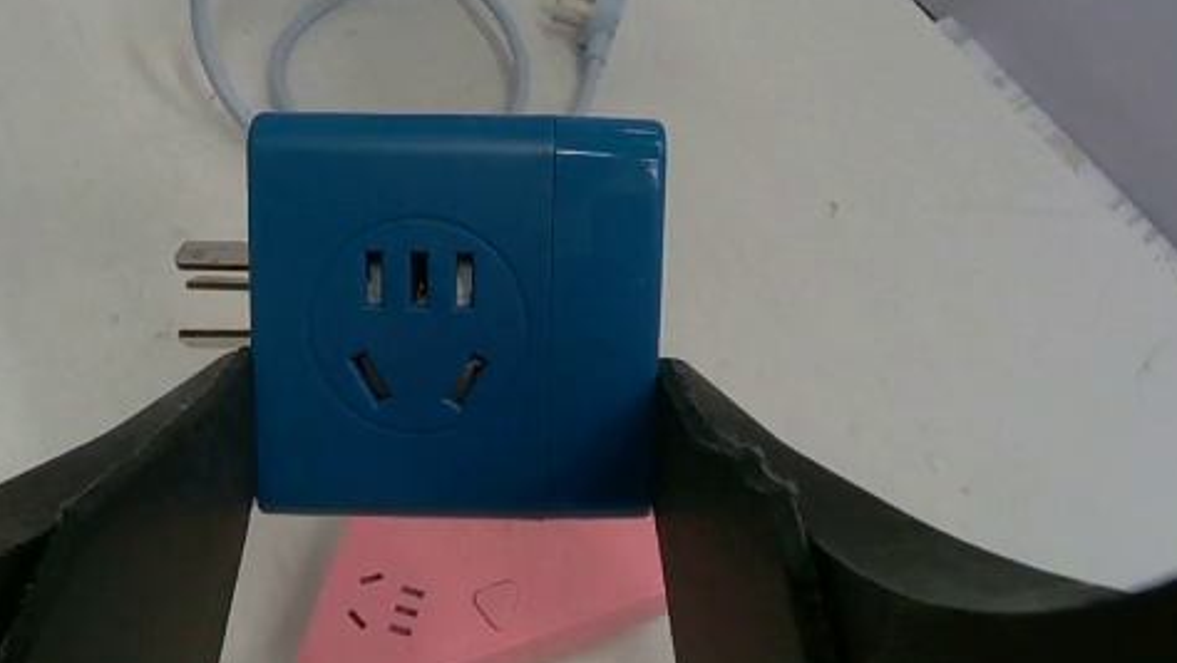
Looking at the picture, what's the actual width of the blue plug adapter at 455,309? approx. 5.6 cm
Which is farther out, the pink power strip or the blue plug adapter at 455,309? the pink power strip
